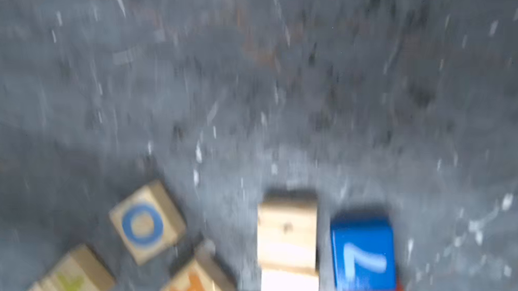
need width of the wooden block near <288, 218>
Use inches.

1.2

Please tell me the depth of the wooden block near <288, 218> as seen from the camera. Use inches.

6.8

